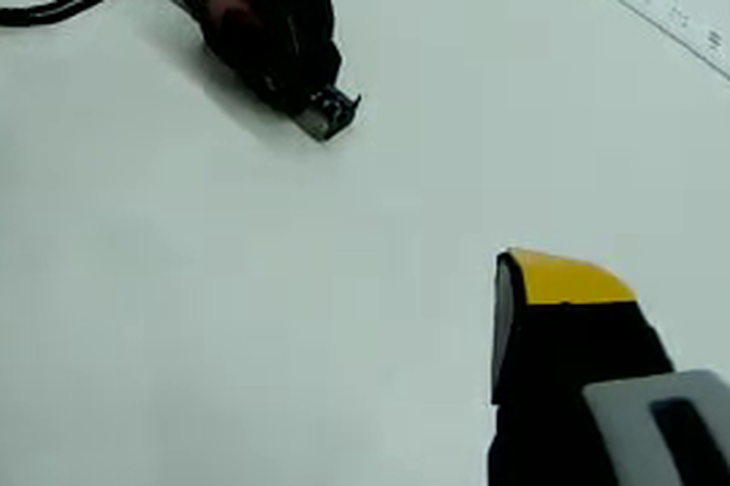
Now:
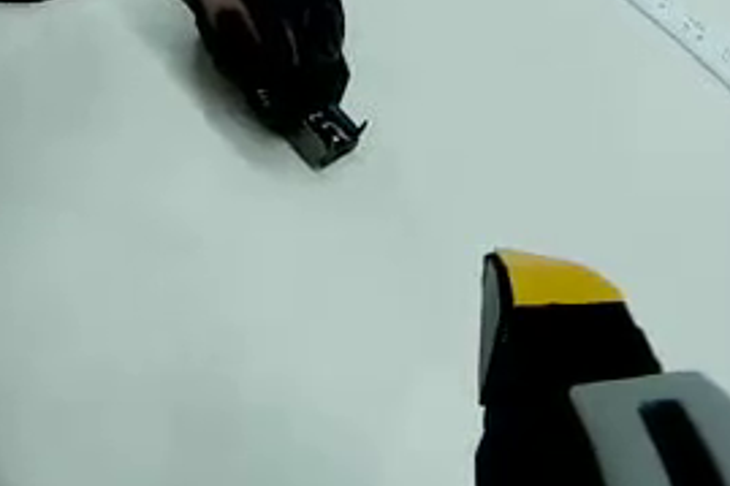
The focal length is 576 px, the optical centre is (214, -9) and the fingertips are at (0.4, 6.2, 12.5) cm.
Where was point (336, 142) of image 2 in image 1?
[337, 116]
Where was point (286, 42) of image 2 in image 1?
[287, 29]
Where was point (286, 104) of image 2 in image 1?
[290, 87]
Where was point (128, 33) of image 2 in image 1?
[139, 42]
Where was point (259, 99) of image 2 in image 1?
[266, 85]
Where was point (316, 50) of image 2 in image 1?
[311, 39]
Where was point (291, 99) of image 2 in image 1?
[294, 82]
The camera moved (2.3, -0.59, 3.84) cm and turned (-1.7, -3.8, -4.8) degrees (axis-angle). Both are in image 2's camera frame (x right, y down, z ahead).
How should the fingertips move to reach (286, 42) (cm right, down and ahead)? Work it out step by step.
In image 1: (287, 29)
Lens distortion: small
Without the rotation = (287, 29) rotated by (1.7, 3.8, 4.8) degrees = (323, 20)
Parallax in x = 323 - 286 = 37 px
Pixels from centre = 323 - 214 = 109 px
Depth = (focal length * move right - pixels from centre * move ahead) / parallax = (576 * 2.3 - 109 * 3.84) / 37 = (1324.8 - 418.56) / 37 = 906.24 / 37 = 24.5 cm
Right of the camera = (x - centre x) * depth / focal length = (286 - 214) * 24.5 / 576 = 3.1 cm
Down from the camera = (y - centre y) * depth / focal length = (42 - (-9)) * 24.5 / 576 = 2.2 cm
Offset = (right, down, depth) - fingertips = (3.1, 2.2, 24.5) - (0.4, 6.2, 12.5) = (2.7, -4.0, 12.0) cm
Between the fingers? no
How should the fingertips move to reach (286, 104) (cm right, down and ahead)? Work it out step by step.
In image 1: (290, 87)
Lens distortion: small
Without the rotation = (290, 87) rotated by (1.7, 3.8, 4.8) degrees = (321, 78)
Parallax in x = 321 - 286 = 35 px
Pixels from centre = 321 - 214 = 107 px
Depth = (focal length * move right - pixels from centre * move ahead) / parallax = (576 * 2.3 - 107 * 3.84) / 35 = (1324.8 - 410.88) / 35 = 913.92 / 35 = 26.1 cm
Right of the camera = (x - centre x) * depth / focal length = (286 - 214) * 26.1 / 576 = 3.3 cm
Down from the camera = (y - centre y) * depth / focal length = (104 - (-9)) * 26.1 / 576 = 5.1 cm
Offset = (right, down, depth) - fingertips = (3.3, 5.1, 26.1) - (0.4, 6.2, 12.5) = (2.9, -1.1, 13.6) cm
Between the fingers? no
